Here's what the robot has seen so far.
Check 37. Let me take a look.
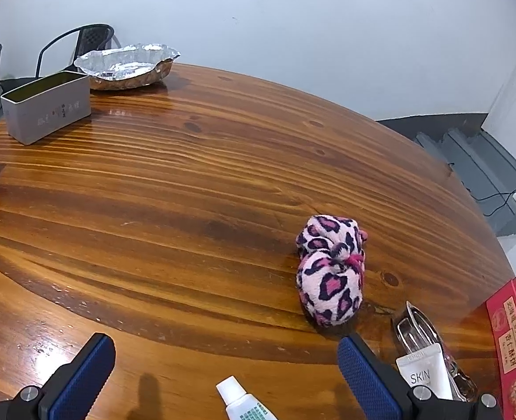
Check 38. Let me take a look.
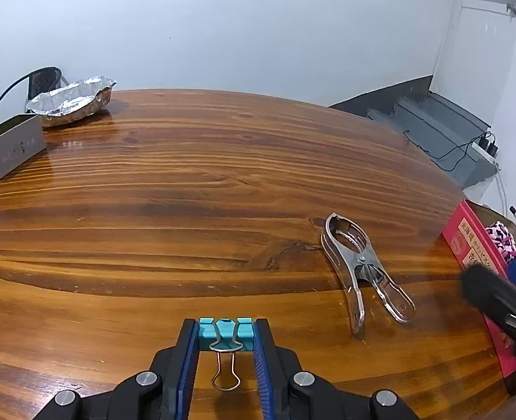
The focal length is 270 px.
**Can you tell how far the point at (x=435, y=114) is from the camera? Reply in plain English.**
159 centimeters or so.

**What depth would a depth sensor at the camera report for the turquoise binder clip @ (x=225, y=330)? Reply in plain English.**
Close to 11 centimeters.

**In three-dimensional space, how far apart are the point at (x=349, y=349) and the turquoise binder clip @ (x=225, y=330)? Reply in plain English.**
That's roughly 10 centimeters.

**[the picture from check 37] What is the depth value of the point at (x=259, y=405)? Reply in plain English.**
I'd say 11 centimeters.

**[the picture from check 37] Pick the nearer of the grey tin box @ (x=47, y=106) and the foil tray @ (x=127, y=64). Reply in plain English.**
The grey tin box.

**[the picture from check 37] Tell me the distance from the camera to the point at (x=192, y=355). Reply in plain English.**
Roughly 13 centimeters.

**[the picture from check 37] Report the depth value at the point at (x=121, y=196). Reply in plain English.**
About 21 centimeters.

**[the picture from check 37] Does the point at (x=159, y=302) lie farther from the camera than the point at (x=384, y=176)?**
No

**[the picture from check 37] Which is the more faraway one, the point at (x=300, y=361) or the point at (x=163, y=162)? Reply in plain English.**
Farther: the point at (x=163, y=162)

